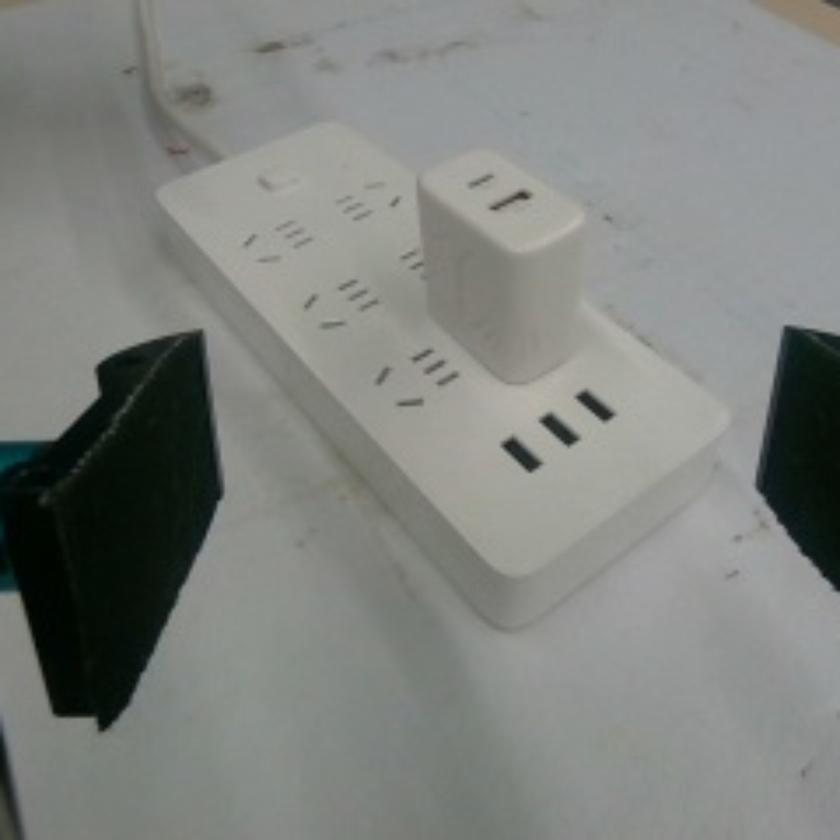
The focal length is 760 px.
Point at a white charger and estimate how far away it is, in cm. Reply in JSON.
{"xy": [498, 222], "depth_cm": 19.2}
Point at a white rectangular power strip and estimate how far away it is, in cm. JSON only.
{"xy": [530, 474], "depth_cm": 20.2}
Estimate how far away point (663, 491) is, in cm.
20.6
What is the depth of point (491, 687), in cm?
19.5
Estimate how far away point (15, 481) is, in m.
0.074
